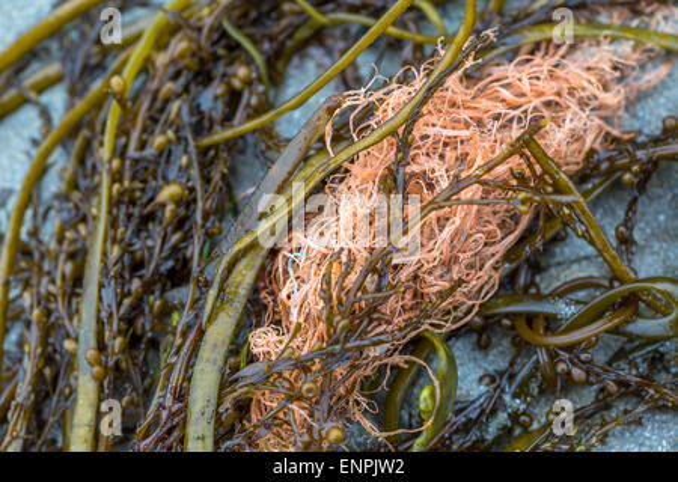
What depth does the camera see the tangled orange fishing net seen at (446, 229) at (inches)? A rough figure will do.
12 inches.
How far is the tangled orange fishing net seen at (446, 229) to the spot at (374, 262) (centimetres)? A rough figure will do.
3 centimetres.
